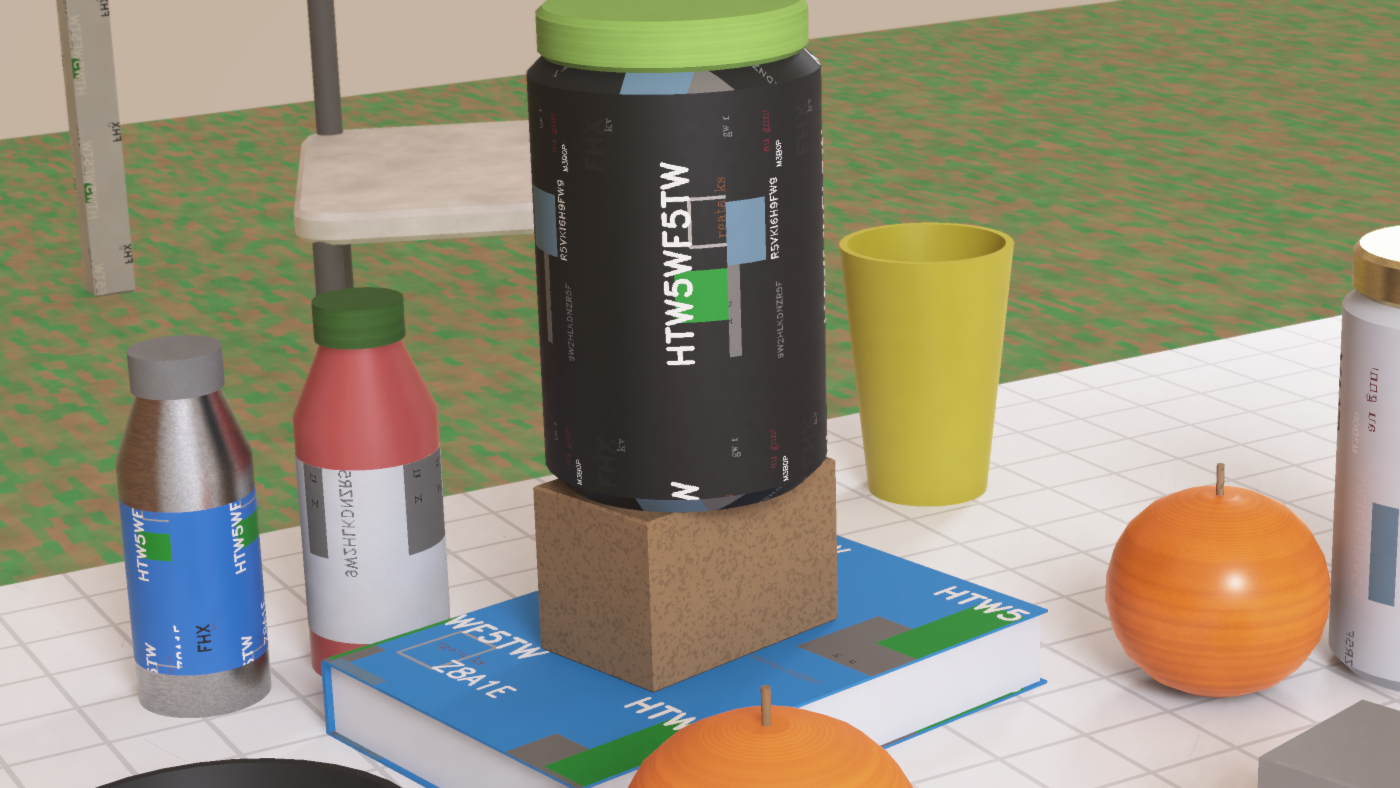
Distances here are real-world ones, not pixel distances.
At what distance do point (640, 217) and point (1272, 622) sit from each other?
23.6 cm

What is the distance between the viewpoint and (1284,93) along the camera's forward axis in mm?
5341

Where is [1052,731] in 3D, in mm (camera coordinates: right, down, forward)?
(111, 106, 837)

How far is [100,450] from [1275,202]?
6.786 feet

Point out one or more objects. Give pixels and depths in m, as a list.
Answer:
- jar (679, 249): 0.772 m
- box (682, 579): 0.808 m

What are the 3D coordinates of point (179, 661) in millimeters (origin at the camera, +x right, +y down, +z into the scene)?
(-168, 87, 861)

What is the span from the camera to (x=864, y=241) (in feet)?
3.467

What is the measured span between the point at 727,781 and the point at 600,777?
0.114 metres

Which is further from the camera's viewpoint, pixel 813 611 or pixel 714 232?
pixel 813 611

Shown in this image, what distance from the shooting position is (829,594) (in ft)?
2.812

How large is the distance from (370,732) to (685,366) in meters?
0.160

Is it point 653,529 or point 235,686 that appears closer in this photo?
point 653,529

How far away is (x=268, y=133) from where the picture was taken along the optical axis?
5.258 metres

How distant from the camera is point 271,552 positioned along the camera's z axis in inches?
39.98

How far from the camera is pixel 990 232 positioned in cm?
105.1

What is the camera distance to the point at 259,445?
332.3 centimetres

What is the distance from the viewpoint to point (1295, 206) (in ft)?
14.420

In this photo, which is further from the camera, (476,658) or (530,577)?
(530,577)
